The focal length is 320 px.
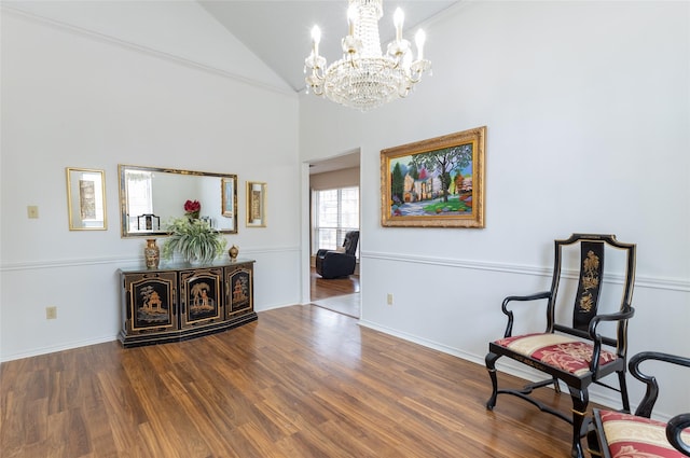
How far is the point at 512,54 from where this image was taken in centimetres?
263

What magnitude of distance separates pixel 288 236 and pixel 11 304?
9.82 feet

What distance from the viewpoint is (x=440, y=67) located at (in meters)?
3.12

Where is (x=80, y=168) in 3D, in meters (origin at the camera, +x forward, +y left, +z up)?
(3.27, 2.66, 0.61)

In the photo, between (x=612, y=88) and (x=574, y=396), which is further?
(x=612, y=88)

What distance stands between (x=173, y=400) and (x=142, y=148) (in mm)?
2733

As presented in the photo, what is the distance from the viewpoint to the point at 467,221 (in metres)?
2.92

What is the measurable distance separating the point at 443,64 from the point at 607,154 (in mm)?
1631

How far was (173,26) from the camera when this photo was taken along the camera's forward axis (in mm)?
3836

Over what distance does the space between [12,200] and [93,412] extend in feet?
7.10

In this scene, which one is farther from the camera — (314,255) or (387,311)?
(314,255)

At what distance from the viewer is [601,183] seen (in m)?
2.21

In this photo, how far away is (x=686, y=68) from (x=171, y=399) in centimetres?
388

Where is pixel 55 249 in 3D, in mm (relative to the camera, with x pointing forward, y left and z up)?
(3176, 2830, -200)

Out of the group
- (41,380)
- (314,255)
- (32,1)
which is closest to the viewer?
(41,380)

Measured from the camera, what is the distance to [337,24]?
3.52 meters

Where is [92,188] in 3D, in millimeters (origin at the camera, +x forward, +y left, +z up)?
(3346, 2604, 422)

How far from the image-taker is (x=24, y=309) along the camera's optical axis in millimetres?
3039

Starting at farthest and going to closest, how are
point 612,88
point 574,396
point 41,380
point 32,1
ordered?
point 32,1
point 41,380
point 612,88
point 574,396

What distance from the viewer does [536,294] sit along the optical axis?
2.31 meters

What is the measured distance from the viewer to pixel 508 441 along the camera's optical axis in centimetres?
186

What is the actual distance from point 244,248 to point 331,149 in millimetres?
1804

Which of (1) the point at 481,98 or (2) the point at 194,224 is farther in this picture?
(2) the point at 194,224
